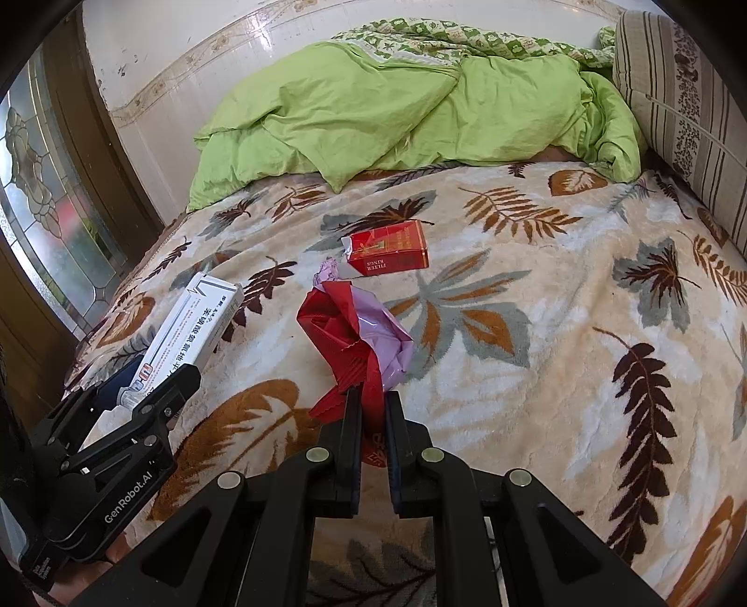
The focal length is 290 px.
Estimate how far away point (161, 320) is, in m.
0.304
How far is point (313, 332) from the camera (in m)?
0.133
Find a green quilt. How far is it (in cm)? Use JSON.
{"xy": [398, 93], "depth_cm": 40.0}
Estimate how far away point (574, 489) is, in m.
0.106
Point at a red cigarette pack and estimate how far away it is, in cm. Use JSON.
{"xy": [395, 247], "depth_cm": 26.4}
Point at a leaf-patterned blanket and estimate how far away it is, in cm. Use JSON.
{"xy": [574, 317], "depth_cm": 18.2}
